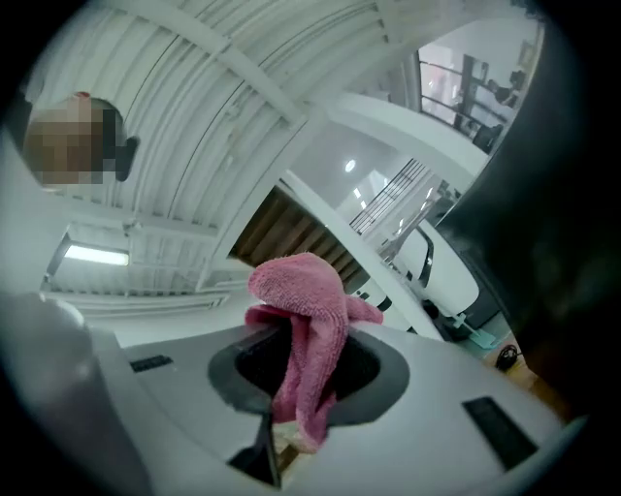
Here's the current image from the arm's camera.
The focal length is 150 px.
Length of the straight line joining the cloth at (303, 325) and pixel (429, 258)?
139 cm

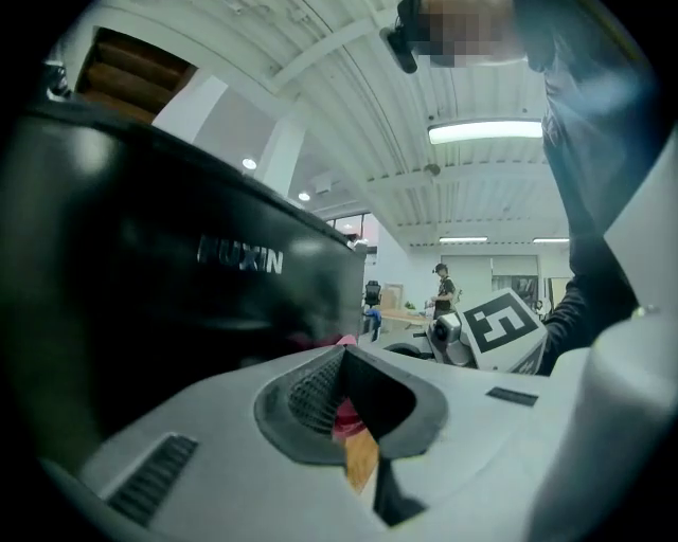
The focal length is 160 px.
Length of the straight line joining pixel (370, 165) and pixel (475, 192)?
195 cm

